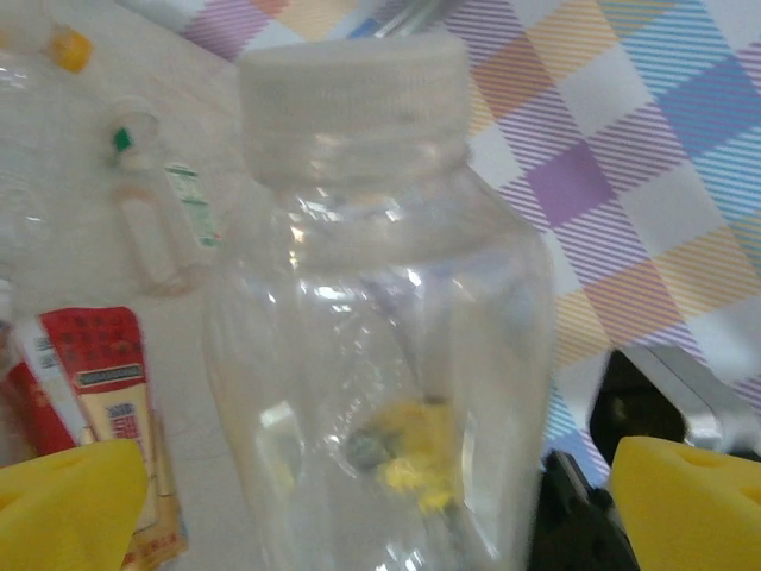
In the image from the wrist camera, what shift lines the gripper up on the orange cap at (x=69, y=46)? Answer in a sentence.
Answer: In the plane perpendicular to the gripper's axis, the tool must move to align with the orange cap at (x=69, y=46) by 0.232 m left and 0.082 m up.
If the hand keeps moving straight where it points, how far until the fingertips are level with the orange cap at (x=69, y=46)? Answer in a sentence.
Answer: Counting only the direction the gripper points, the orange cap at (x=69, y=46) is ahead of the jaw tips by 0.330 m.
